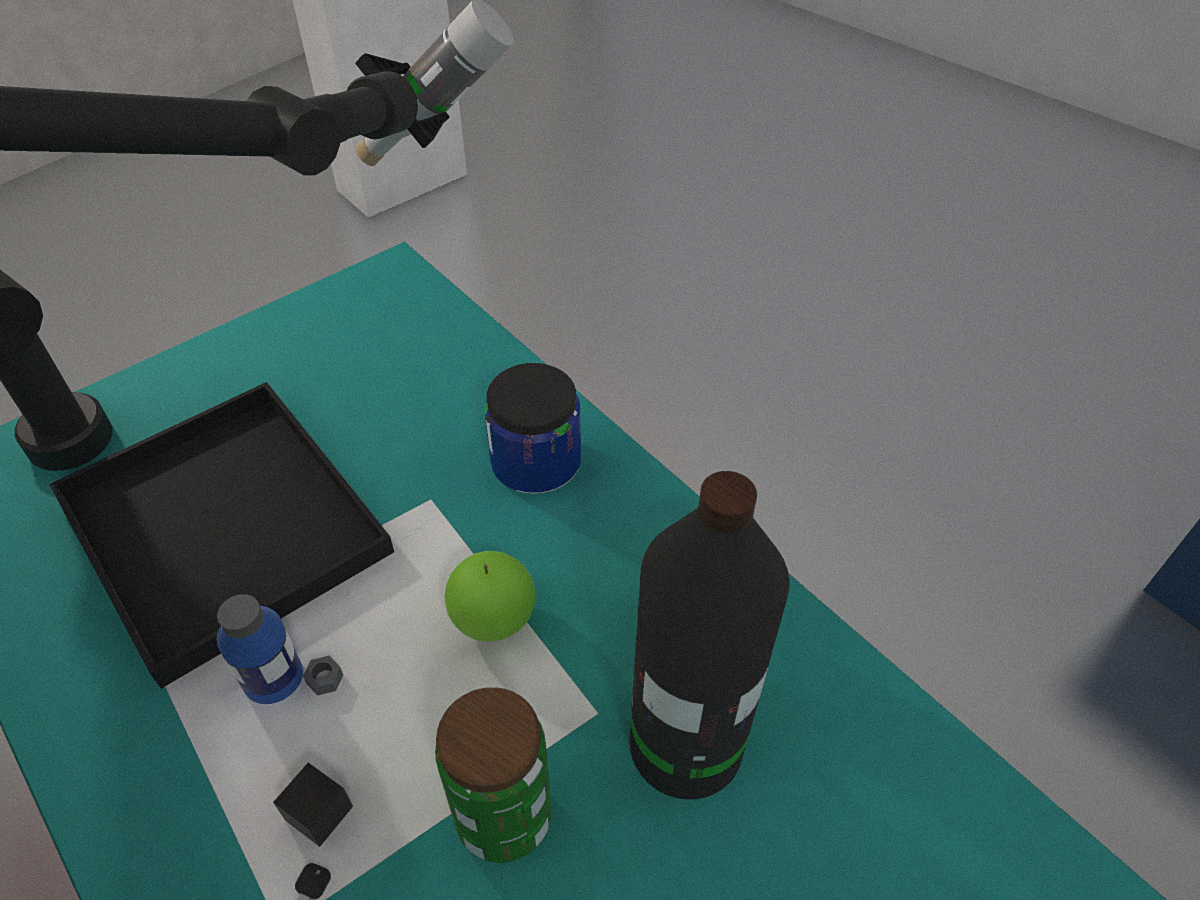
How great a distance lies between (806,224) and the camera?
2.72 meters

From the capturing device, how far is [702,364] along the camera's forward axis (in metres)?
2.34

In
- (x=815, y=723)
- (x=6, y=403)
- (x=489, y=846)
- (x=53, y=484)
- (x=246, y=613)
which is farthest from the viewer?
(x=6, y=403)

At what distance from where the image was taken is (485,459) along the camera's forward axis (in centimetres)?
92.8

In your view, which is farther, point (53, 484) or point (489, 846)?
point (53, 484)

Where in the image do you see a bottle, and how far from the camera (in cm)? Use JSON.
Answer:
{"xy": [449, 69], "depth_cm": 103.6}

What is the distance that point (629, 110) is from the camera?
3.13 meters

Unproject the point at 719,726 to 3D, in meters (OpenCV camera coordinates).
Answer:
(0.078, 0.180, 0.619)

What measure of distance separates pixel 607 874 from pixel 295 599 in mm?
342

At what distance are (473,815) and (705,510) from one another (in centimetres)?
26.6

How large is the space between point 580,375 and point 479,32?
4.368 ft

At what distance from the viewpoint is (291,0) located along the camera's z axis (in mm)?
3243

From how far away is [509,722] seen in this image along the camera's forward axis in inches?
23.63

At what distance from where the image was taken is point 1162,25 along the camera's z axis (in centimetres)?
286.3

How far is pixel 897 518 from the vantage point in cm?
202.7

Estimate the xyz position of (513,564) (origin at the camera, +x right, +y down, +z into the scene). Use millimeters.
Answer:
(-70, 93, 772)

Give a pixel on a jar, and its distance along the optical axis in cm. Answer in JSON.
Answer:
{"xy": [495, 773], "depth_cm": 57.8}

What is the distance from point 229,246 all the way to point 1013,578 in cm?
216.1

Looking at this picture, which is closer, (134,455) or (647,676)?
(647,676)
